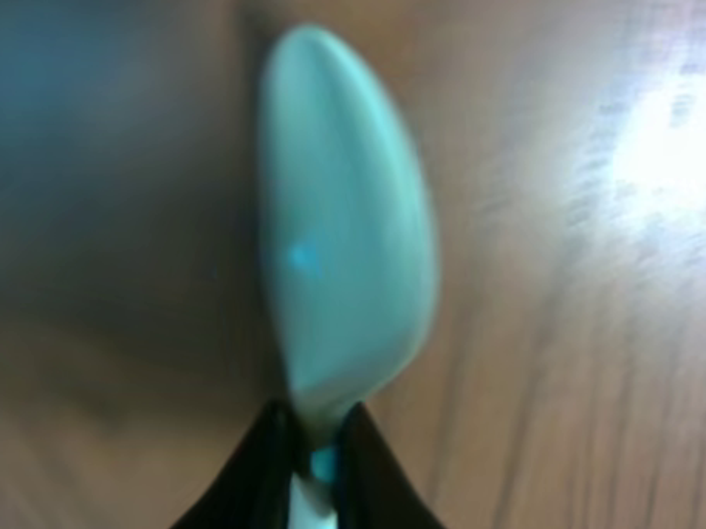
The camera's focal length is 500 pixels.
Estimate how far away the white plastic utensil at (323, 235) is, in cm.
8.7
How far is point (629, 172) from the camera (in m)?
0.074
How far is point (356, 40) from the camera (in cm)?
7.1
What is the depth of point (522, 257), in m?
0.083
